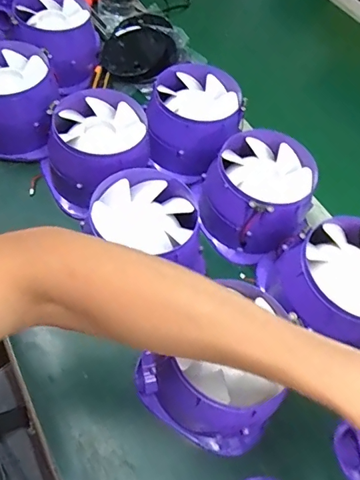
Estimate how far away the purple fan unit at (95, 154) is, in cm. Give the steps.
Edge pixels: (82, 90), (82, 221)
Actual size ≈ 16.6 cm
Size in the image = 221 - 90 = 131 px
Focal length ≈ 450 px
Distance from the camera = focal length × actual size / size in the image = 450 × 16.6 / 131 = 57.0 cm
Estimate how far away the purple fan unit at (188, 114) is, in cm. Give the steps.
Edge pixels: (194, 62), (194, 182)
Actual size ≈ 16.4 cm
Size in the image = 182 - 62 = 120 px
Distance from the camera = focal length × actual size / size in the image = 450 × 16.4 / 120 = 61.5 cm
